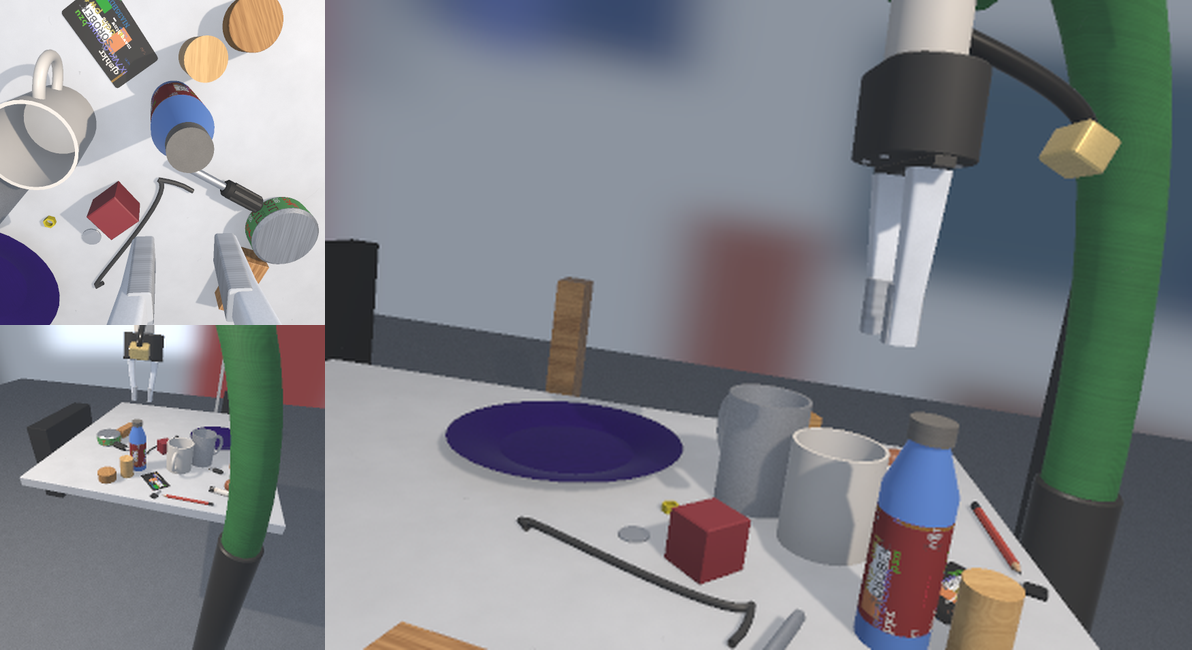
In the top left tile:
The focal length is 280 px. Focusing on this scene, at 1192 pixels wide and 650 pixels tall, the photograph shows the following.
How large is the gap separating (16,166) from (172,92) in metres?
0.158

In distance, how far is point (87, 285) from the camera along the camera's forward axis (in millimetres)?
406

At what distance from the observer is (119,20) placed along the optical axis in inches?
10.89

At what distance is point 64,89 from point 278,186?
275 mm

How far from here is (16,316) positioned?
0.415 m

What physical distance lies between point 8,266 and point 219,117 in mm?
333

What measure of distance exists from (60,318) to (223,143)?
35.2 cm

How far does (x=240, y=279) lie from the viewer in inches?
4.56

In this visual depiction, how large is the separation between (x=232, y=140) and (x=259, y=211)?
0.098 metres

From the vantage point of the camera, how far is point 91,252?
0.384 meters

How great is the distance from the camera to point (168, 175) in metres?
0.344

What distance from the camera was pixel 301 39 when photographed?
0.289 meters

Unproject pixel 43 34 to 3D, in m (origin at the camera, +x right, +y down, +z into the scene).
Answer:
(-0.115, -0.123, 0.280)

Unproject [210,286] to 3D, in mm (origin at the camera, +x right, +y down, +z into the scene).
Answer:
(71, 183, 417)

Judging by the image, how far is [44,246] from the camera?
0.377 meters

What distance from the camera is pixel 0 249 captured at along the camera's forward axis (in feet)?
1.197

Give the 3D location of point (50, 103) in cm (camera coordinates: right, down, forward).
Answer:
(-9.0, -4.8, 23.3)
